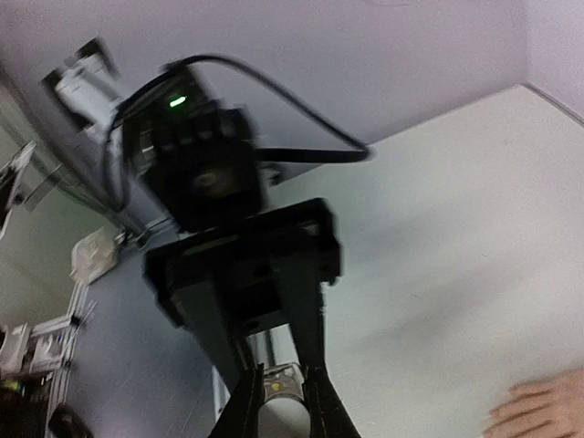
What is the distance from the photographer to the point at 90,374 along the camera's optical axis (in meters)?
0.53

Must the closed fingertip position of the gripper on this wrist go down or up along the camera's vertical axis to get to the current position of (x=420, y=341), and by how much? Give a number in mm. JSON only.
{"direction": "down", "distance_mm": 102}

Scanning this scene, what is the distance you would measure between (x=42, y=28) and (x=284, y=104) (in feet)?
1.68

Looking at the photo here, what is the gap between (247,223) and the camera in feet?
0.51

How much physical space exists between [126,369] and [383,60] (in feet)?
2.50

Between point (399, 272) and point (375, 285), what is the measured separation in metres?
0.04

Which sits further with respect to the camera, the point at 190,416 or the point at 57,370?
the point at 57,370

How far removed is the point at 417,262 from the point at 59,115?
720 millimetres

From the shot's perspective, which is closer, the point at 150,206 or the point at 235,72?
the point at 235,72

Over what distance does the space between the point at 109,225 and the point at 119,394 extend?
0.44m

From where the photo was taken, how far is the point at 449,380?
30.3 cm

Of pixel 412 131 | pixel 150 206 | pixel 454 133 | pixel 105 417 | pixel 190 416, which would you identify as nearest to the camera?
pixel 190 416

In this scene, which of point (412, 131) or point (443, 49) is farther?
point (412, 131)

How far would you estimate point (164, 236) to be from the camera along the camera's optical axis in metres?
0.72

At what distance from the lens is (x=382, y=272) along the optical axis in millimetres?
442

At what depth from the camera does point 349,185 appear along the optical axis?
23.19 inches

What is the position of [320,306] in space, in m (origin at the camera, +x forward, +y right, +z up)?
(0.128, 0.015, -0.036)

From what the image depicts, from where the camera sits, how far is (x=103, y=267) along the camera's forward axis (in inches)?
28.90

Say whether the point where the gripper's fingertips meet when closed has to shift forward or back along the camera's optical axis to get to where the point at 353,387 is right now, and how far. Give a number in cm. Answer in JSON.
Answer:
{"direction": "forward", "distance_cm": 25.5}

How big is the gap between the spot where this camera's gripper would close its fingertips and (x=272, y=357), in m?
0.35

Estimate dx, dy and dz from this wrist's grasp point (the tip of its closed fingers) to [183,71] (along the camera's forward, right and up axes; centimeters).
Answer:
(8.0, -6.5, 14.3)

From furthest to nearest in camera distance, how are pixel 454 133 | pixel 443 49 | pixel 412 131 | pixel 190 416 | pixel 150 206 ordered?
pixel 150 206
pixel 412 131
pixel 454 133
pixel 443 49
pixel 190 416

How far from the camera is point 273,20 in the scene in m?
0.46

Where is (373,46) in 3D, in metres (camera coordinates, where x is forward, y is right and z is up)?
(0.501, 0.161, 0.318)

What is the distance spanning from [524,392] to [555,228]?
0.807ft

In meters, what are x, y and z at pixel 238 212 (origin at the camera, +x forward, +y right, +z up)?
(0.175, -0.026, 0.004)

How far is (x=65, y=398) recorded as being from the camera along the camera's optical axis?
504 millimetres
